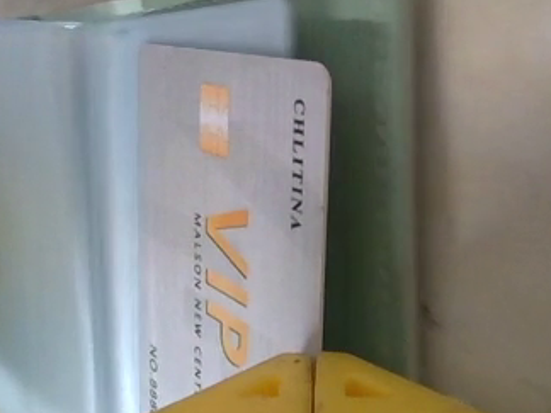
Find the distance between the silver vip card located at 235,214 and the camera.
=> 105 mm
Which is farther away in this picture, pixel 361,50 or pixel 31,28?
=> pixel 31,28
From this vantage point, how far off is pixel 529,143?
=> 85 mm
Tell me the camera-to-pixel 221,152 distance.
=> 105 mm
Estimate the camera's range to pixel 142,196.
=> 124 mm
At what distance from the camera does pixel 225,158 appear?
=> 105 mm
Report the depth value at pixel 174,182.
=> 116 mm
